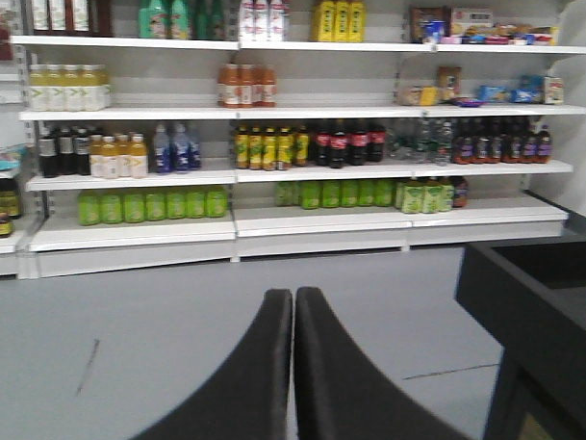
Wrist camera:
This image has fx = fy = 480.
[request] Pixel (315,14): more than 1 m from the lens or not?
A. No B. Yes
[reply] B
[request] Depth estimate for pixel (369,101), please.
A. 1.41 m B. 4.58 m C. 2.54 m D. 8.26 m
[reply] C
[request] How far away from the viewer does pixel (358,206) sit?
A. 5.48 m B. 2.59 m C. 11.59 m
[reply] B
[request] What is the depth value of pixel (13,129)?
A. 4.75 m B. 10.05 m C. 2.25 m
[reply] C
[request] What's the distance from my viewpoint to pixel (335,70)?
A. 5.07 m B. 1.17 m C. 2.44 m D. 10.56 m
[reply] C
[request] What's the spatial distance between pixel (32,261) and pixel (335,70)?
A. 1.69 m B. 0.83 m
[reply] A
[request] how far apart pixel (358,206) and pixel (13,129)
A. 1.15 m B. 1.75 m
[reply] B
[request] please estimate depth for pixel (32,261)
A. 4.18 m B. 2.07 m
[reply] B
